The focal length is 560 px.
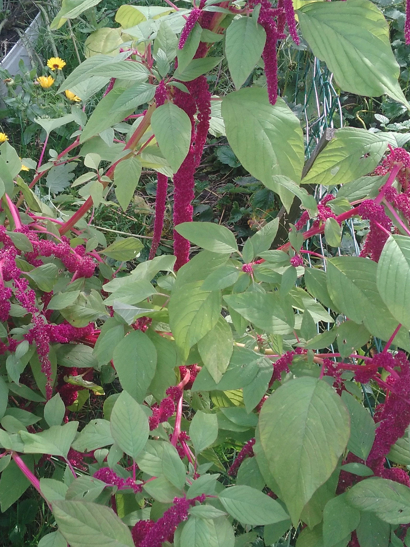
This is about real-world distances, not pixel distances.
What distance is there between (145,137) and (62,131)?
1219 millimetres

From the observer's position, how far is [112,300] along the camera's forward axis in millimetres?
965

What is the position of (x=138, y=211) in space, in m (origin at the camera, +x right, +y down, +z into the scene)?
(-0.26, -0.24, 2.21)

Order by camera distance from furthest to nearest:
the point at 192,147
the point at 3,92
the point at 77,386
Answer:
the point at 3,92 → the point at 77,386 → the point at 192,147

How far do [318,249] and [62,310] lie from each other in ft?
3.66

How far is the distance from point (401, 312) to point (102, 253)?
0.84 meters

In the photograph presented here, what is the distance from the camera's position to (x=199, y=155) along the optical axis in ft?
3.31

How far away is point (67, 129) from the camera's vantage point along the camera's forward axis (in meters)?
2.37

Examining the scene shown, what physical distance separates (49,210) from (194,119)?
586mm

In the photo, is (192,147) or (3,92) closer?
(192,147)

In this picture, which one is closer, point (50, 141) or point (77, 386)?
point (77, 386)

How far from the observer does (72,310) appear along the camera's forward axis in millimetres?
1172

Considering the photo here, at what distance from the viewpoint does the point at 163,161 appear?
3.73ft

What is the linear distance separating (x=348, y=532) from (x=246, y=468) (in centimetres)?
18

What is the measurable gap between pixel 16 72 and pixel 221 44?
1911mm

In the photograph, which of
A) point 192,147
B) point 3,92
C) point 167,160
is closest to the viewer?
point 167,160

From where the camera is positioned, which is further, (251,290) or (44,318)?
(44,318)

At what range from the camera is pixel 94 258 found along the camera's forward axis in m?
1.42

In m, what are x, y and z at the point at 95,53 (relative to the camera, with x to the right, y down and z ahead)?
(-0.23, -0.47, 1.19)

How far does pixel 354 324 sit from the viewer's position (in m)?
0.89

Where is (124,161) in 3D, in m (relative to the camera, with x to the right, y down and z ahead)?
(-0.15, -0.21, 1.05)

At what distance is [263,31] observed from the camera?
0.73m

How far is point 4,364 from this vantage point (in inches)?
45.8
